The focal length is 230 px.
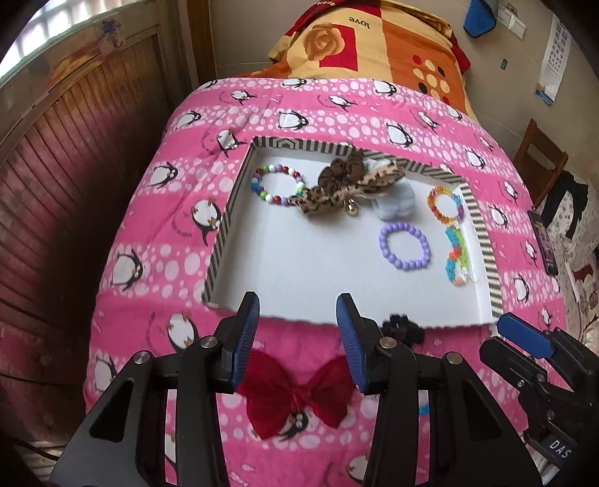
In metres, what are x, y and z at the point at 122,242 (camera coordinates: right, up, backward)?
(-0.216, 0.004, -0.229)

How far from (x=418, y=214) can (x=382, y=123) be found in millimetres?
194

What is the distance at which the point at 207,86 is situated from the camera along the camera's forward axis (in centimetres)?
38.2

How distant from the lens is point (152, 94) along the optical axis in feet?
1.28

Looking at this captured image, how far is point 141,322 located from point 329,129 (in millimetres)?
381

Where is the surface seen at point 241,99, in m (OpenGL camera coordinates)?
(-0.104, 0.274, -0.364)

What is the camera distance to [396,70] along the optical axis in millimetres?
391

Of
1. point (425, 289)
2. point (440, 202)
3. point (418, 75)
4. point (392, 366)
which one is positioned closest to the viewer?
point (392, 366)

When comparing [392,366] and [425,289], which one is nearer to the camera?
[392,366]

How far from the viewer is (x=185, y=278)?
222 millimetres

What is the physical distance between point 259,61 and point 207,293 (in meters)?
0.74

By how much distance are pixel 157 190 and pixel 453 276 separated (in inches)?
15.69

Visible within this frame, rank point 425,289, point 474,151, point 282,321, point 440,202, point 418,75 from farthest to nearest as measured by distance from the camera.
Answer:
1. point 418,75
2. point 474,151
3. point 440,202
4. point 425,289
5. point 282,321

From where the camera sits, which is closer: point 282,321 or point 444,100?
point 282,321

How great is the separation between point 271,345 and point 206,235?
13.9cm

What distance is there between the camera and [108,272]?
0.21 metres

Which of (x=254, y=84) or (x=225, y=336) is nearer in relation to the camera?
(x=225, y=336)

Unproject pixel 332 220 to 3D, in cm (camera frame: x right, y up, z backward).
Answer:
(4.2, 2.9, -26.6)

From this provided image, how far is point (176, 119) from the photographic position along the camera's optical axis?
1.127 feet

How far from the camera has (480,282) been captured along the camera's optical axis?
23.0 cm

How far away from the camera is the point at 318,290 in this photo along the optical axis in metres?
0.23

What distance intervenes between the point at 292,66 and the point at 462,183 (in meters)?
0.47

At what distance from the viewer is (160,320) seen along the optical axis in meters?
0.20
